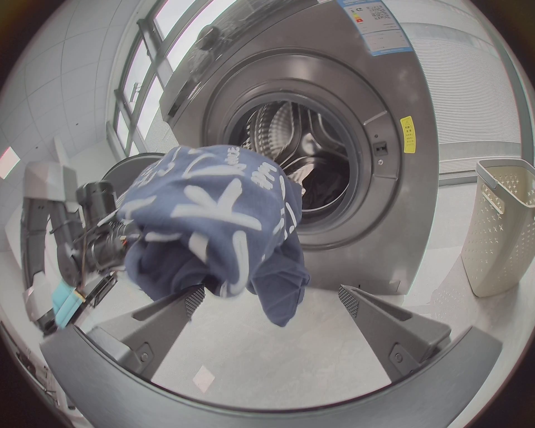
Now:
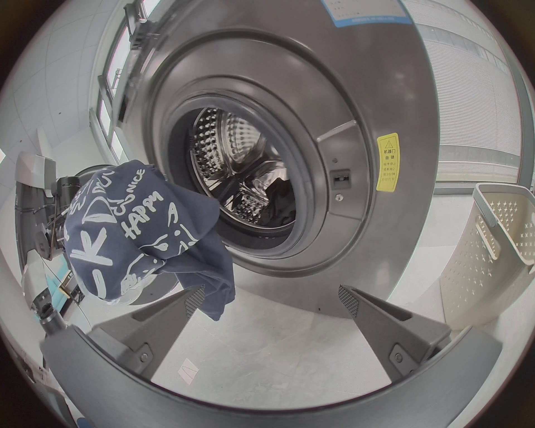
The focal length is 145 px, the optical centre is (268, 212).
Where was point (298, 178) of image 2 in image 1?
[353, 149]
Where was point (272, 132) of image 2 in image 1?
[334, 119]
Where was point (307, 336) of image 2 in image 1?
[348, 317]
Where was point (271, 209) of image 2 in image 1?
[310, 195]
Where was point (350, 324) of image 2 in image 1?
hidden
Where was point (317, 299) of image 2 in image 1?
[359, 272]
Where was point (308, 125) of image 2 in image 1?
[358, 114]
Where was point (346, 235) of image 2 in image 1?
[387, 193]
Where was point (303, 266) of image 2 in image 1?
[350, 233]
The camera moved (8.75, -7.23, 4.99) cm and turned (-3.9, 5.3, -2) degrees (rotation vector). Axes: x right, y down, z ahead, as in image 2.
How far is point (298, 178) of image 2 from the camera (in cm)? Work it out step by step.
Same point in image 1: (353, 149)
Lens distortion: too large to triangulate
Depth by eye ~ 15.9 cm
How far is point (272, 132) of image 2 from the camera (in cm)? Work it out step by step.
Same point in image 1: (334, 119)
Lens distortion: too large to triangulate
Depth by eye ~ 14.0 cm
